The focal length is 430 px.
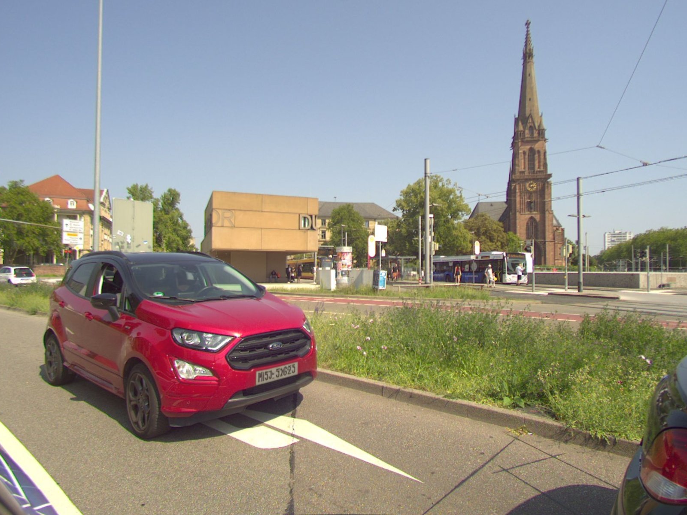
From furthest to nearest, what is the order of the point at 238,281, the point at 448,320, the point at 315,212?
the point at 315,212
the point at 448,320
the point at 238,281

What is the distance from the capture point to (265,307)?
426 centimetres

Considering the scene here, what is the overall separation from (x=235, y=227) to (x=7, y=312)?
71.4 ft

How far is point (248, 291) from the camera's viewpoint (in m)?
5.10

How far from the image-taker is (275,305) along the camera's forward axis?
14.7ft

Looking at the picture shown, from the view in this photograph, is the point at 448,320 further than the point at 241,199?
No

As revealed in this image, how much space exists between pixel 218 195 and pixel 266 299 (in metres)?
32.7

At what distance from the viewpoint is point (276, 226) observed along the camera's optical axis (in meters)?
37.0

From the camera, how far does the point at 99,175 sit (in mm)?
14115

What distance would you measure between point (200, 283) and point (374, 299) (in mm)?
14403

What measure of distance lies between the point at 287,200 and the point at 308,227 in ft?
9.66

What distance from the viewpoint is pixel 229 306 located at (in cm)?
406

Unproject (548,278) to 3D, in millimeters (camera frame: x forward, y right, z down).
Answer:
(45008, 21588, 2191)

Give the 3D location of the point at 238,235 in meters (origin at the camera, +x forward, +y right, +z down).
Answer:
(35.85, -8.81, -1.75)

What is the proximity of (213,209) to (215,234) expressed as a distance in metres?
2.01

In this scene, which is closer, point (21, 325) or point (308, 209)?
point (21, 325)

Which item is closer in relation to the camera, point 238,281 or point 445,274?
point 238,281

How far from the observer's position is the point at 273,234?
1453 inches

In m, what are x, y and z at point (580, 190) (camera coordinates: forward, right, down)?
(27.04, 14.98, -4.12)

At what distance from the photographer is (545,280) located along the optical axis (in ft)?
149

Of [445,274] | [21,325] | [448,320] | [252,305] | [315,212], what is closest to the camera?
[252,305]

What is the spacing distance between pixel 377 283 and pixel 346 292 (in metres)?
1.59

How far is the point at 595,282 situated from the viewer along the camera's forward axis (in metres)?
39.9
